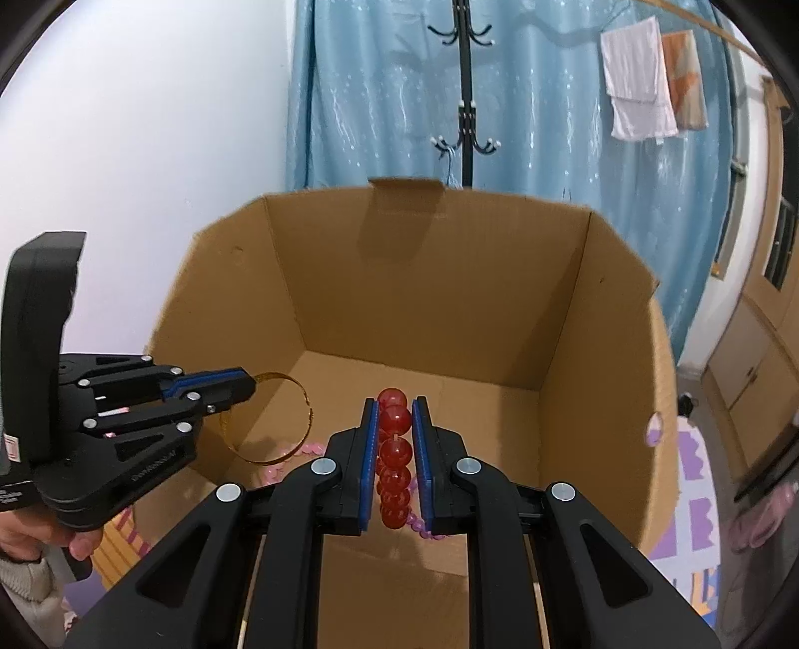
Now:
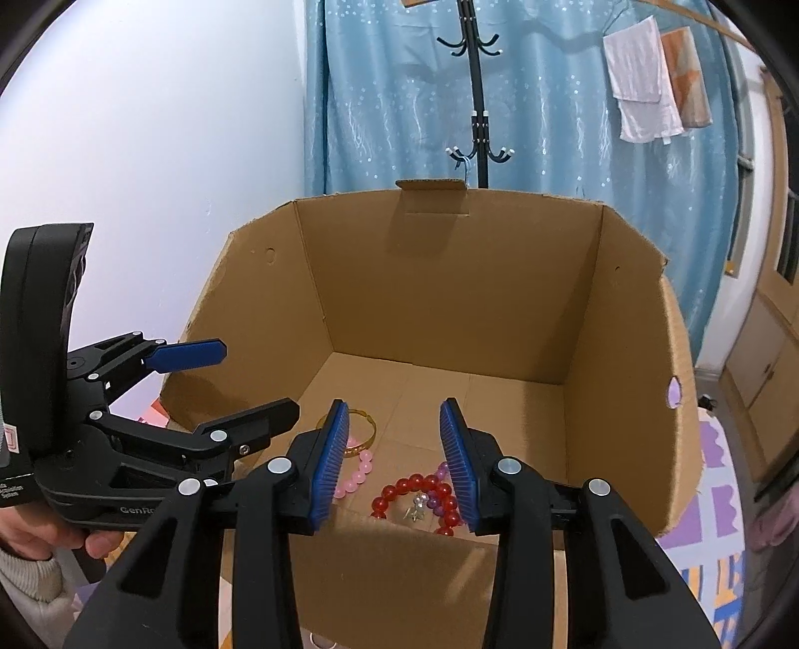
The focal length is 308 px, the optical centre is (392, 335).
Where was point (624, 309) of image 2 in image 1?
[605, 325]
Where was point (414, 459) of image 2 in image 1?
hidden
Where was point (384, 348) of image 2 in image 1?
[357, 348]
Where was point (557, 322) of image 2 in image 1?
[534, 329]
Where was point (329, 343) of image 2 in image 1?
[301, 341]
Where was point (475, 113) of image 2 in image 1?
[462, 103]
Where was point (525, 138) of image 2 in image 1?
[513, 131]
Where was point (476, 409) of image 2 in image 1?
[447, 410]
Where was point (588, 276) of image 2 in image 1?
[569, 284]
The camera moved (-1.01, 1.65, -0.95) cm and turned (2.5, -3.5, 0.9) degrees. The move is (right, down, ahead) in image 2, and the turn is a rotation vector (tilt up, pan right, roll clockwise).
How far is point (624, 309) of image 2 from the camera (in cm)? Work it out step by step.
Same point in image 1: (605, 325)
Lens distortion: too large to triangulate
Estimated depth ~ 16.5 cm
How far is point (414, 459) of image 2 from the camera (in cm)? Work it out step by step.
Same point in image 1: hidden, so can't triangulate
Estimated depth ~ 27.3 cm
